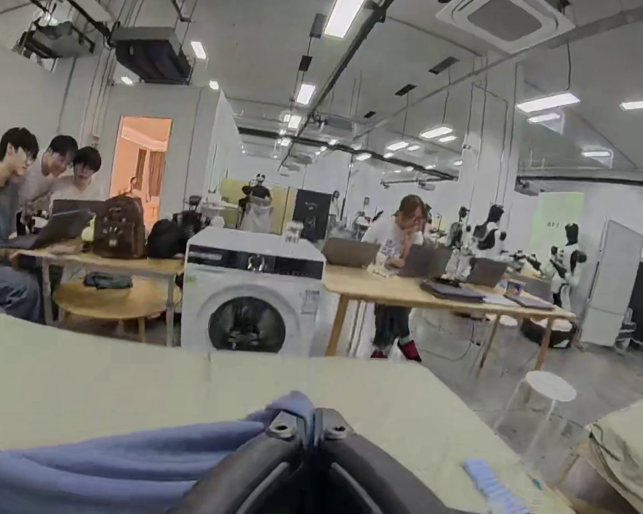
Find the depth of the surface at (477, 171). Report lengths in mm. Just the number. 5762
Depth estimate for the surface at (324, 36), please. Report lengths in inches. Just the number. 237.2
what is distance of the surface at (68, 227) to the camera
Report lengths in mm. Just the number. 1197
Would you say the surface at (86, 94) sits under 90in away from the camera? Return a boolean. False
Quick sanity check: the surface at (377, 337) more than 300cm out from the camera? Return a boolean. False
